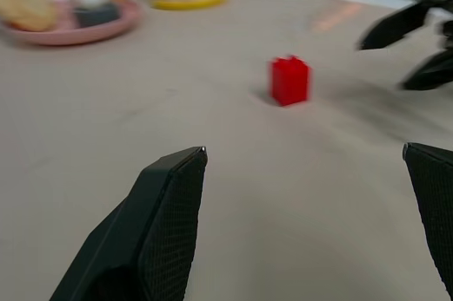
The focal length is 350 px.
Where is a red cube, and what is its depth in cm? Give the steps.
Pixel: (289, 75)
Edges: (290, 56), (290, 104)
Apparent size = 104 - 56 = 48 px
True size ~ 4.8 cm
Distance from the camera = focal length * true size / apparent size = 350 * 4.8 / 48 = 35.0 cm
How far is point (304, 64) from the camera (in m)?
0.339
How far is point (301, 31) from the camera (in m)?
0.544
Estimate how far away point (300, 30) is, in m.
0.549
